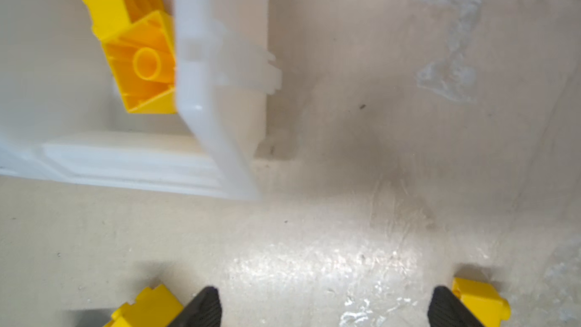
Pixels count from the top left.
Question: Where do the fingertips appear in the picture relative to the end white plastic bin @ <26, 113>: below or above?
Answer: below

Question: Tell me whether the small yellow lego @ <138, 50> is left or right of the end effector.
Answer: left

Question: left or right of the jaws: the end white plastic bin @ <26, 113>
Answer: left

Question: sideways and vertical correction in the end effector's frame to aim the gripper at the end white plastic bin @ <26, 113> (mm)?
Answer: left: 137mm, up: 41mm

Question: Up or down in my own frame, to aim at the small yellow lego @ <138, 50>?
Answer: up

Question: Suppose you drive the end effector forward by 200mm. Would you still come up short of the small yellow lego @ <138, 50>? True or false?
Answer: false

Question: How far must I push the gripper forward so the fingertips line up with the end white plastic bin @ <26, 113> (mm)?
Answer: 64mm

